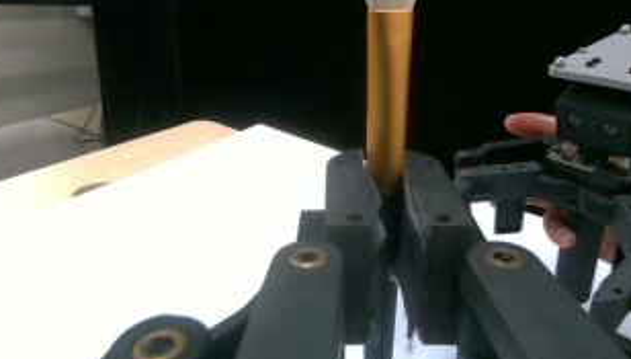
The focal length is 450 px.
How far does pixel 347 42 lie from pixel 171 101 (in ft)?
2.027

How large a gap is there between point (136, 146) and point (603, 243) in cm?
50.4

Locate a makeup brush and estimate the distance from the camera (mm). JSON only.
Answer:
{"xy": [390, 58], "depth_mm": 88}

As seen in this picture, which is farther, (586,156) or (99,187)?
(99,187)

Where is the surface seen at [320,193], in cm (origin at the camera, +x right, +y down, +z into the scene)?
(0.6, 1.5, 48.6)

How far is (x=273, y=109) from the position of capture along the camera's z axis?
144.3cm

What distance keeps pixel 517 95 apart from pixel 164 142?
2.758 feet

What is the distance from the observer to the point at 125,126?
140.6 cm

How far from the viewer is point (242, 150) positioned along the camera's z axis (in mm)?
556

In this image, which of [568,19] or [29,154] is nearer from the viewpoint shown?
[568,19]

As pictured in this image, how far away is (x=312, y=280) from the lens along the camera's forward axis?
67 mm

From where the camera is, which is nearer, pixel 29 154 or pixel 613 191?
pixel 613 191

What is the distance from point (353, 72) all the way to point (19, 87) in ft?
3.597

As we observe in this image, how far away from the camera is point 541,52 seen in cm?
98.4

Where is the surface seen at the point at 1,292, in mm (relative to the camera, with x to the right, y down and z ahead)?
(-202, 72, 296)

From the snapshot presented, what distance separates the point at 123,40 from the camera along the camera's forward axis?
1.269 metres

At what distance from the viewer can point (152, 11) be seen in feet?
4.272

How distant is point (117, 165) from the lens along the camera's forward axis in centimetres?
51.5
